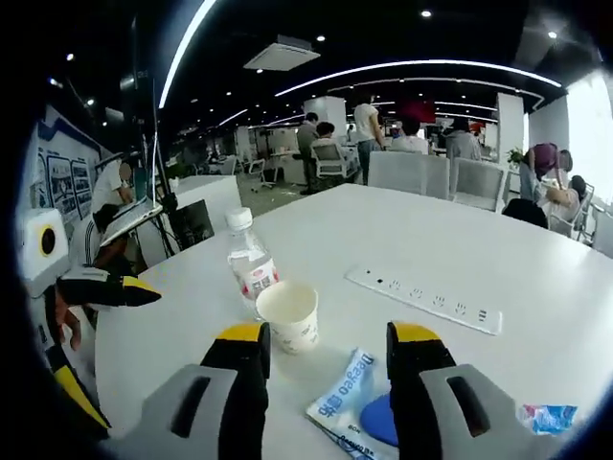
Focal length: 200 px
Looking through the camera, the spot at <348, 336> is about 26.1cm away.
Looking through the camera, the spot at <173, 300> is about 33.1cm away.
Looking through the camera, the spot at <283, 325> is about 20.2cm away.
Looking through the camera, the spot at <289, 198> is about 358.1cm away.
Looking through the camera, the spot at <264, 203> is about 346.8cm away.
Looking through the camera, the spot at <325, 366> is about 22.0cm away.
